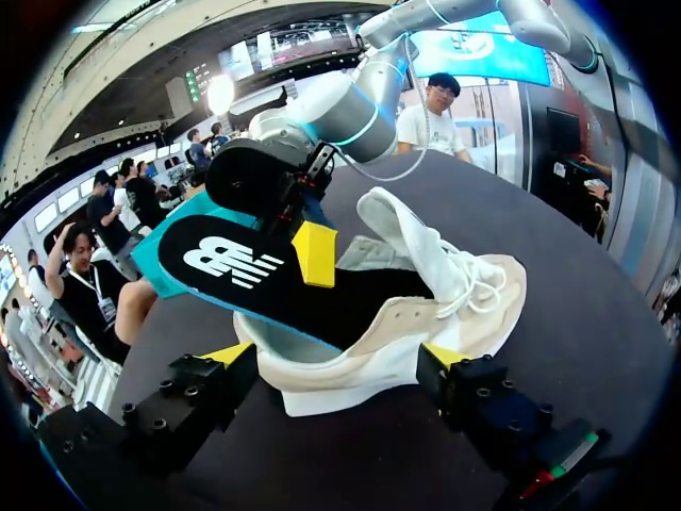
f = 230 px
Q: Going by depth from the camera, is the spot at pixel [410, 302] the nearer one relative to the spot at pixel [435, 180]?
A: yes
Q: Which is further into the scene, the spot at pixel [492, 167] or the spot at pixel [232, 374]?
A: the spot at pixel [492, 167]
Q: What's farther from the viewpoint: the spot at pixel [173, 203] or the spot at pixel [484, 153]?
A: the spot at pixel [173, 203]
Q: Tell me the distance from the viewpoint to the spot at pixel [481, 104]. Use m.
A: 2.31 meters
